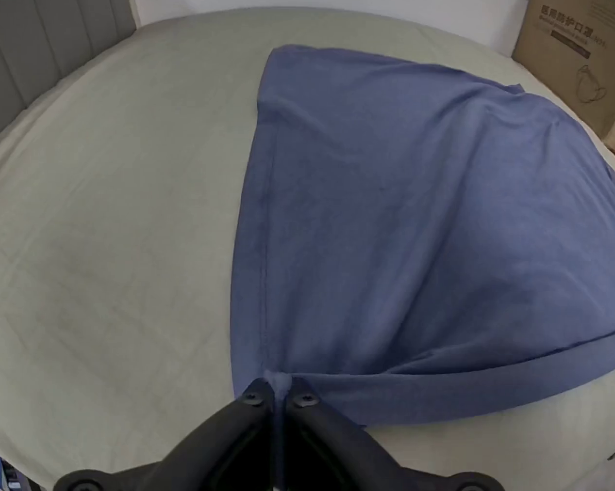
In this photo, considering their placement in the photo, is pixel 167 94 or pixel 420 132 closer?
pixel 420 132

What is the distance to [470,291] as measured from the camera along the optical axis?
0.152 meters

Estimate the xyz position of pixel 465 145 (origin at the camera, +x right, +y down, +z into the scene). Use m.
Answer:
(0.153, -0.097, 0.228)

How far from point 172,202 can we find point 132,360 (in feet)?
0.352

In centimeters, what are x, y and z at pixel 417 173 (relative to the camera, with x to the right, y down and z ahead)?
(8.8, -5.8, 20.4)

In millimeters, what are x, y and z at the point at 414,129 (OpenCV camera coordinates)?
(104, -112, 240)

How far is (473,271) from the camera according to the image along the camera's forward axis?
0.523 ft

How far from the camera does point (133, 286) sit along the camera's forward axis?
13.5 centimetres

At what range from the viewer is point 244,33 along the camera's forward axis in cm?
44.5

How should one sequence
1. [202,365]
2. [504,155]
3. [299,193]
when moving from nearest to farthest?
[202,365] → [299,193] → [504,155]

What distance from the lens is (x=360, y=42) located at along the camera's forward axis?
0.428m

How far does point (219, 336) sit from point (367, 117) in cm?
23.1

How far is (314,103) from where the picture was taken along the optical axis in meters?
0.254

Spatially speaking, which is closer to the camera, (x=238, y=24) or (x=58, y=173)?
(x=58, y=173)

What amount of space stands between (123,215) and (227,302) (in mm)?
105

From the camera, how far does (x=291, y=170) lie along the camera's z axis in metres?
0.196

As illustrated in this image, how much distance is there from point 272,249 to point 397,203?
0.307ft

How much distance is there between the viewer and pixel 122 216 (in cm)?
16.3

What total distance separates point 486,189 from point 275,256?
186mm

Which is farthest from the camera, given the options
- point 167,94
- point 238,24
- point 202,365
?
point 238,24

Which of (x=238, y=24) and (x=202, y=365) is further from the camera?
(x=238, y=24)

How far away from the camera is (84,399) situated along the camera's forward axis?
9.5 cm

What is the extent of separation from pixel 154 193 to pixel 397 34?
0.686 m
